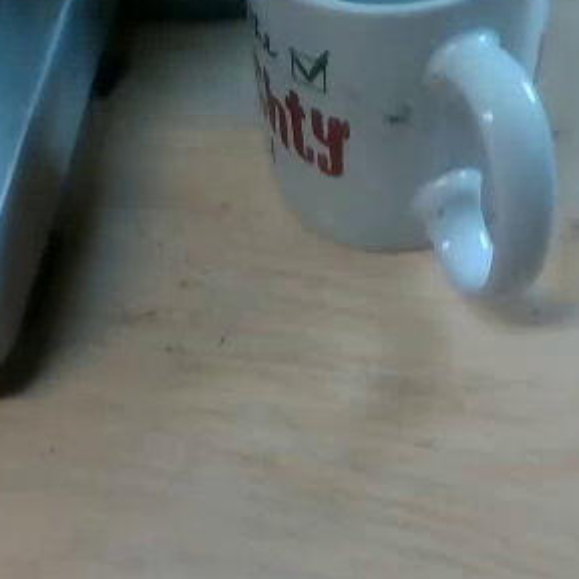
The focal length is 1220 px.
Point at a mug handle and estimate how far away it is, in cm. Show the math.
Location: (493, 248)
Edges: (477, 295), (500, 47)
Size in the image = sqrt((500 - 477)**2 + (295 - 47)**2) = 249 px
Physical size ~ 6.7 cm
Distance = focal length * physical size / size in the image = 1220 * 6.7 / 249 = 32.8 cm
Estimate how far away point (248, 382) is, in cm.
35.7
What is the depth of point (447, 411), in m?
0.345
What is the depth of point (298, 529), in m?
0.331
